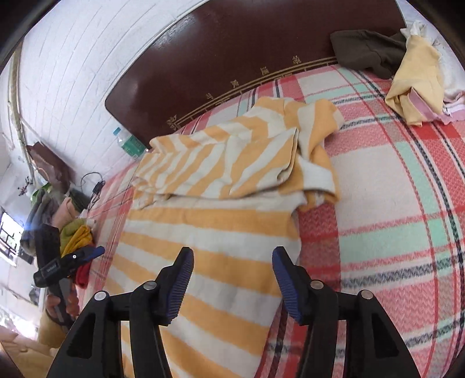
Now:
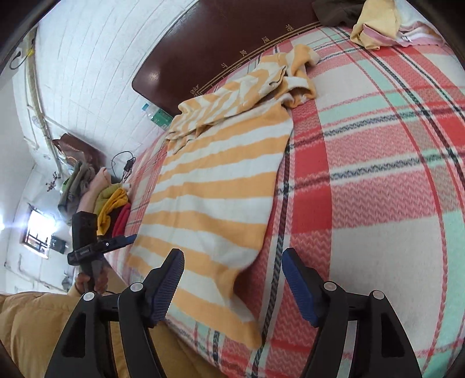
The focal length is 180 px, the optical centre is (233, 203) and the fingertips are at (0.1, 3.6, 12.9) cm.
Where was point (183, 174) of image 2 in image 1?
[147, 254]
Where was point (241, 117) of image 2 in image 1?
[226, 204]
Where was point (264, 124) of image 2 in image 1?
[259, 230]
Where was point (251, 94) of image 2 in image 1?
[243, 171]
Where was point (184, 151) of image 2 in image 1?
[150, 216]
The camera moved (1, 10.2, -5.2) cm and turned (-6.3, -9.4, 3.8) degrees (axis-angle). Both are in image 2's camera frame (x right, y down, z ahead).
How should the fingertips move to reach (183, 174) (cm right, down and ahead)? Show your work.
In image 1: (147, 254)
Lens distortion: too large to triangulate
Depth by eye ≈ 29.9 cm
Right of the camera ≈ -8.7 cm
Down from the camera ≈ -5.0 cm
Offset = (right, down, depth) − fingertips = (-8.7, -5.0, 29.9) − (0.1, 3.6, 12.9) = (-8.8, -8.6, 17.0) cm
Between the fingers? no
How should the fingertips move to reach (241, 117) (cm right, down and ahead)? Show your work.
In image 1: (226, 204)
Lens distortion: too large to triangulate
Depth by eye ≈ 23.3 cm
Right of the camera ≈ 1.1 cm
Down from the camera ≈ -12.2 cm
Offset = (right, down, depth) − fingertips = (1.1, -12.2, 23.3) − (0.1, 3.6, 12.9) = (1.0, -15.8, 10.4) cm
Between the fingers? no
